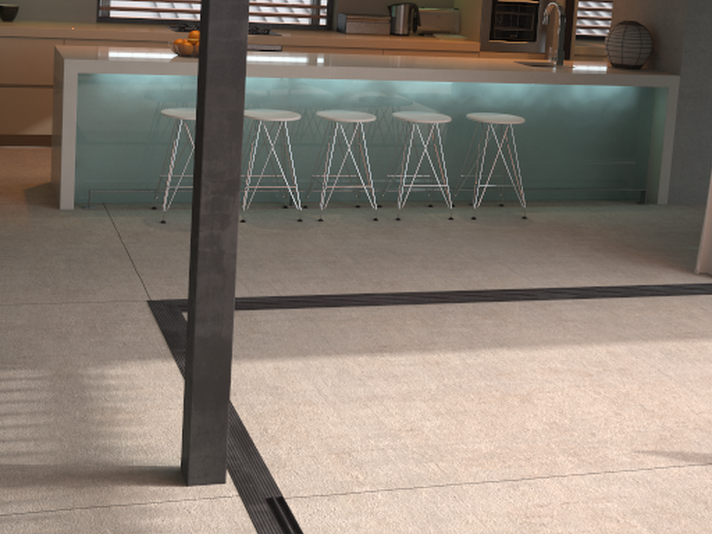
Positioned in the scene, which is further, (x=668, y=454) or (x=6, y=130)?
(x=6, y=130)

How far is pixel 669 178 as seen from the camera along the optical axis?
8.51 metres

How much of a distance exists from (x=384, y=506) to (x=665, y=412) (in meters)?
1.45

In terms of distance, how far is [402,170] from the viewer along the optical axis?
300 inches

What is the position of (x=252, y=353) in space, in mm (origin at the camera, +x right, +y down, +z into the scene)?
(-429, 354, 5158)

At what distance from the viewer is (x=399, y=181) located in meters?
8.08

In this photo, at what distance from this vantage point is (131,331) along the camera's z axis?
526cm

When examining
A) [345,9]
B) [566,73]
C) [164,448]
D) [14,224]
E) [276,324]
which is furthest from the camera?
[345,9]

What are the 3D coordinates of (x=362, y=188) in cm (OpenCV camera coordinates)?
(4, -51, 791)

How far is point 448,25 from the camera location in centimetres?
1035

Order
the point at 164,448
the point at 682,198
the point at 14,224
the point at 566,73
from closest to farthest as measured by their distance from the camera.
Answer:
the point at 164,448
the point at 14,224
the point at 566,73
the point at 682,198

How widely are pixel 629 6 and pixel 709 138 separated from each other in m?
1.17

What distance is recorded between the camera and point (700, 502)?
4085 mm

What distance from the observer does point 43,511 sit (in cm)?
369

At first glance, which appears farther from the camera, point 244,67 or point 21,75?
point 21,75

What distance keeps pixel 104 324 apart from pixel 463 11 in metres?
5.87

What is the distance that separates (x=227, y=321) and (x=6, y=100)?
19.1 ft

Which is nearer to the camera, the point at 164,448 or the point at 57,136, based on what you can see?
the point at 164,448

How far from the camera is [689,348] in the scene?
18.4 ft

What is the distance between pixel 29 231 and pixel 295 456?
3.11m

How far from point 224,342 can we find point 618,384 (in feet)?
6.43

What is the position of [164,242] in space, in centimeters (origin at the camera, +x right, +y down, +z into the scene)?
(-104, -13, 671)

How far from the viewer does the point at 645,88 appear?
8458 mm
